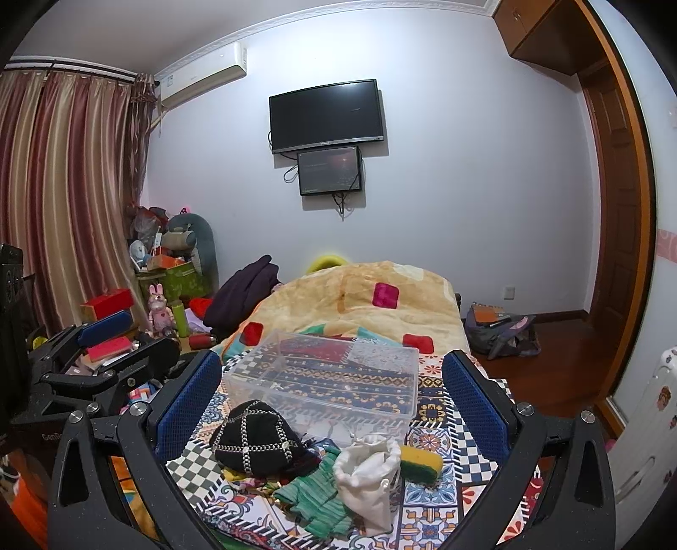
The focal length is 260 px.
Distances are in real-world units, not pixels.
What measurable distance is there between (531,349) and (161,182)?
3.090 meters

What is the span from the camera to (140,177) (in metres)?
1.774

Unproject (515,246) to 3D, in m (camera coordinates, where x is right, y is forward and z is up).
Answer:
(1.271, 1.470, 0.238)

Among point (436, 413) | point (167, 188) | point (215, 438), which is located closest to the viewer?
point (215, 438)

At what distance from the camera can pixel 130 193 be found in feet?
5.527

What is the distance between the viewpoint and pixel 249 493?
0.217 metres

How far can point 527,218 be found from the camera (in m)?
1.391

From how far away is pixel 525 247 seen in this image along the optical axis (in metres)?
1.453

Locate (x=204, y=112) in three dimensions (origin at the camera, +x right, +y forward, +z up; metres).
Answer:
(-1.030, 1.619, 1.367)

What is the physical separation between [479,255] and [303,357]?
151.9cm

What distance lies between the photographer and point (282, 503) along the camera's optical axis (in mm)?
181

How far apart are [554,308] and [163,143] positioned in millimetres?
3602

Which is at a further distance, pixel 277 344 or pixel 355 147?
pixel 355 147

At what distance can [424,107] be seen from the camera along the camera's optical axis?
1338 mm

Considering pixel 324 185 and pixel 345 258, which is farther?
pixel 345 258

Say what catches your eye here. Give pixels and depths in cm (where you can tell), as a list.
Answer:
- chain-trimmed black hat (256, 438)
- rectangular box (326, 376): 45.4 cm

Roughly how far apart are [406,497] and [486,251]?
66.76 inches

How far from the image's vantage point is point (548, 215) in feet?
4.393
